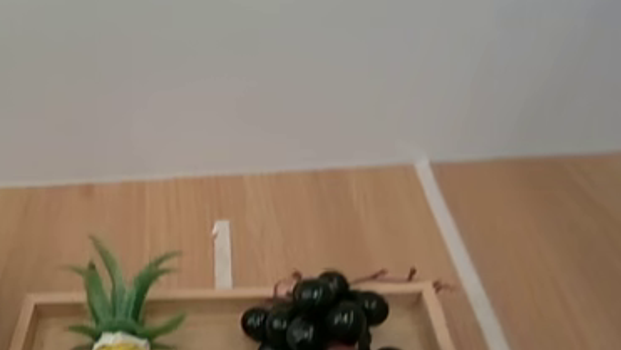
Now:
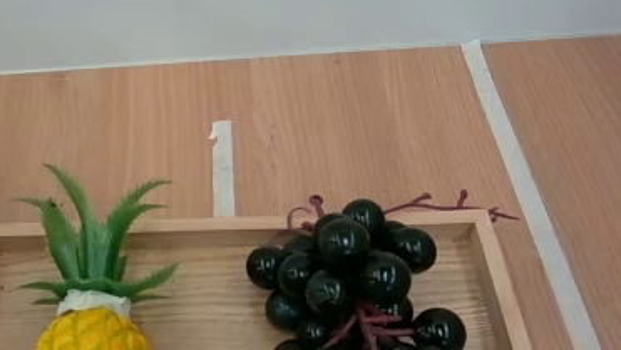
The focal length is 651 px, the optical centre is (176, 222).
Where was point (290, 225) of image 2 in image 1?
[276, 293]
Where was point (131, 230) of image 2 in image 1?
[150, 293]
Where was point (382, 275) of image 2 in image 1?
[343, 317]
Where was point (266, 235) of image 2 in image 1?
[258, 301]
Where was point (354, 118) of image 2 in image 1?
[327, 218]
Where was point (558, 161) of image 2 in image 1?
[491, 250]
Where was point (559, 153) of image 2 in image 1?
[492, 243]
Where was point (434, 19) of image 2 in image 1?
[389, 143]
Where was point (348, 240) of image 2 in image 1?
[318, 293]
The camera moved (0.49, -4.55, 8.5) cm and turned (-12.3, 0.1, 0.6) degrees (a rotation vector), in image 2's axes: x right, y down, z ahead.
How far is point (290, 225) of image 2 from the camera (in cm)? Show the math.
Match in image 1: (276, 293)
Lens distortion: small
Corrected for the turn = (276, 293) rotated by (12.3, -0.1, -0.6) degrees = (275, 152)
Shift in y = 152 − 225 = -73 px
Pixels from centre = 152 − 222 = -70 px
Depth = (focal length × move down − pixels from centre × move ahead) ÷ shift = (651 × (-4.55) − (-70) × 8.5) ÷ (-73) = (-2962.05 − (-595)) ÷ (-73) = -2367.05 ÷ (-73) = 32.4 cm
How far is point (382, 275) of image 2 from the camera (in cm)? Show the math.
Match in image 1: (343, 317)
Lens distortion: small
Corrected for the turn = (343, 317) rotated by (12.3, -0.1, -0.6) degrees = (341, 175)
Shift in y = 175 − 275 = -100 px
Pixels from centre = 175 − 222 = -47 px
Depth = (focal length × move down − pixels from centre × move ahead) ÷ shift = (651 × (-4.55) − (-47) × 8.5) ÷ (-100) = (-2962.05 − (-399.5)) ÷ (-100) = -2562.55 ÷ (-100) = 25.6 cm
